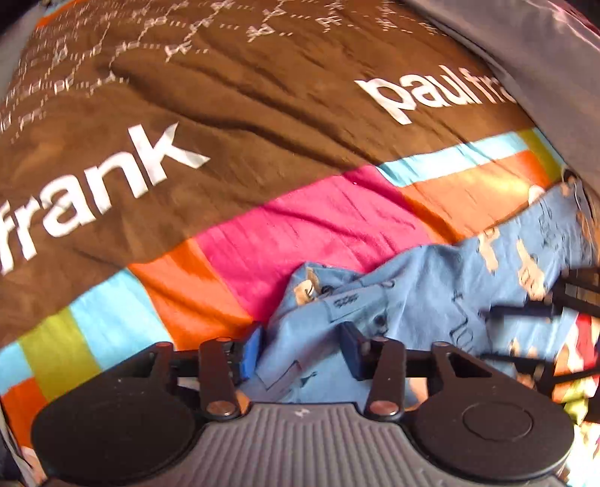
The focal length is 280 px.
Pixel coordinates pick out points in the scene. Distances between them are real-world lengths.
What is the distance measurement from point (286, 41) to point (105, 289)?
1.016 feet

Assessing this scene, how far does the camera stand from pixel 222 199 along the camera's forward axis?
0.190 metres

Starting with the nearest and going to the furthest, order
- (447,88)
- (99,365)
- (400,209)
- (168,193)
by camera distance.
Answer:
(99,365), (168,193), (400,209), (447,88)

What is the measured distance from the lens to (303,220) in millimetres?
195

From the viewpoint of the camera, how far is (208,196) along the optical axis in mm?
189

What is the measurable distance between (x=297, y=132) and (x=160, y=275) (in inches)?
5.99

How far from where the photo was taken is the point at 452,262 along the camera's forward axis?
0.191 metres

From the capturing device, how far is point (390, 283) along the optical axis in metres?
0.171

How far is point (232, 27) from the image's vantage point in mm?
246

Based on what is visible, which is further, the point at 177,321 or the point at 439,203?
the point at 439,203

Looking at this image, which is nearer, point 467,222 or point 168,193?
point 168,193

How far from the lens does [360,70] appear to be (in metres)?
0.246

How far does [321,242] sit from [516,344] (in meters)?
0.205

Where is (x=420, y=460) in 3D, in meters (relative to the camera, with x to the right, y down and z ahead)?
(0.023, 0.039, 0.040)

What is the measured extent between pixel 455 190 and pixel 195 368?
0.244m

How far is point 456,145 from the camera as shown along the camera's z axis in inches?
9.34

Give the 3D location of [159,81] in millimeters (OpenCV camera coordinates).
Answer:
(-143, -177, 207)

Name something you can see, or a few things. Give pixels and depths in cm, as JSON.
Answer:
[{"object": "brown bedspread", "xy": [240, 97], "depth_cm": 21.4}]
